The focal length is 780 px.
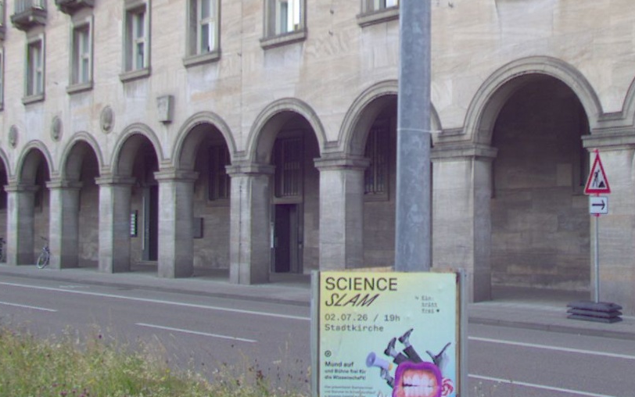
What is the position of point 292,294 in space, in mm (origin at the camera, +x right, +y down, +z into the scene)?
(-592, 2337, 19569)

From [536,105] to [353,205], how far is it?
520 centimetres

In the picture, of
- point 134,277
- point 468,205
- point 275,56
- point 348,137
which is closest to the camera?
point 468,205

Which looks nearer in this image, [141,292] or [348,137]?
[348,137]

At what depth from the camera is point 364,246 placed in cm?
1971

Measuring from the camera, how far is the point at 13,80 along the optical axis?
32708 mm

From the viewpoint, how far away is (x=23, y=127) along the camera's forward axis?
3187 centimetres

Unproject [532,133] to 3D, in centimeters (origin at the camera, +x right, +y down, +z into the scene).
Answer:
(544, -159, 1942)

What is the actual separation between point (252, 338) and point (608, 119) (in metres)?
7.74

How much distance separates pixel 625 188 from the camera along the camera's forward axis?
14.2m

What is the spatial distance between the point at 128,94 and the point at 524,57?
592 inches

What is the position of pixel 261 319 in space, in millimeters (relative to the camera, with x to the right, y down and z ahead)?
(-1052, 2257, 15011)

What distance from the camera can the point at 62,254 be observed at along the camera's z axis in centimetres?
2968

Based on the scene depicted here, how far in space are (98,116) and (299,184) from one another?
7.81 m

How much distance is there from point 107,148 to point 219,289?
8521 millimetres

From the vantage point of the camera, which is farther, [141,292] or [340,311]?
[141,292]

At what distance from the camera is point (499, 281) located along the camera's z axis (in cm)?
1996

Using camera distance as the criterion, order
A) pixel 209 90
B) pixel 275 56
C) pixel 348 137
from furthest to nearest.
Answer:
pixel 209 90 > pixel 275 56 > pixel 348 137

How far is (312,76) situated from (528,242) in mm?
6906

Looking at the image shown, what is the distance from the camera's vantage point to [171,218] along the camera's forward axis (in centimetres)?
2448

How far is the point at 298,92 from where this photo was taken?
2058 cm

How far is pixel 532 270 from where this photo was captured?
1935cm

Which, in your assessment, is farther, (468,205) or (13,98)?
(13,98)
